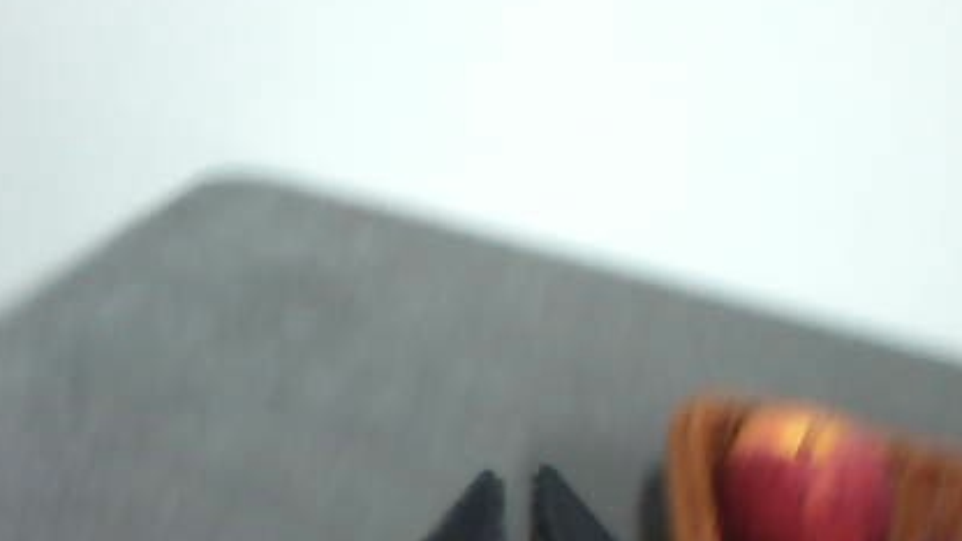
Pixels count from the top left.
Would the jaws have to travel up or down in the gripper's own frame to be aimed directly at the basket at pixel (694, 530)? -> down
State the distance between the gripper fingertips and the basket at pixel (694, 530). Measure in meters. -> 0.286 meters
